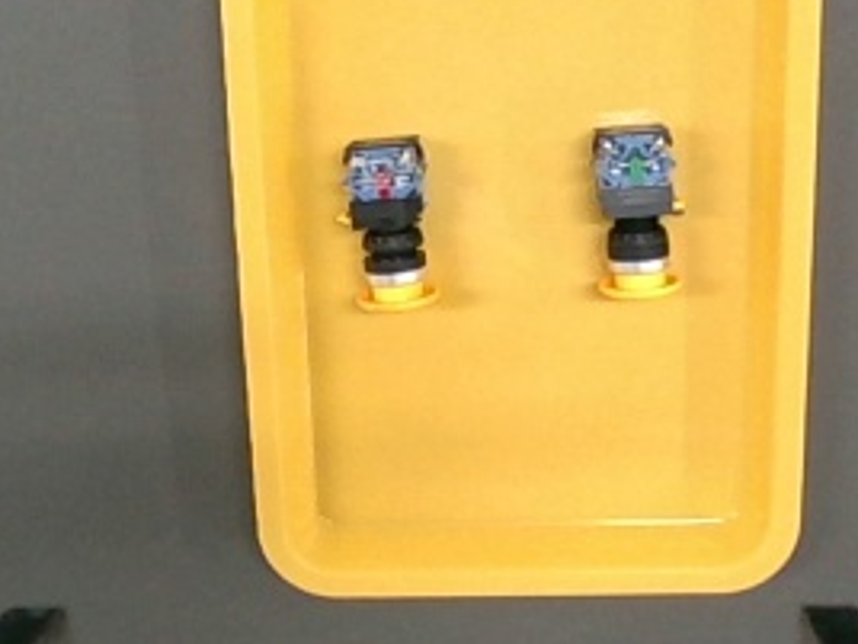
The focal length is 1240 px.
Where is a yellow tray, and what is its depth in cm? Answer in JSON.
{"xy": [517, 437], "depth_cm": 62.0}
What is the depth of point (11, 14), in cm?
57.8
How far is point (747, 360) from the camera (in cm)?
60.6
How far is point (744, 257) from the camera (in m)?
0.597
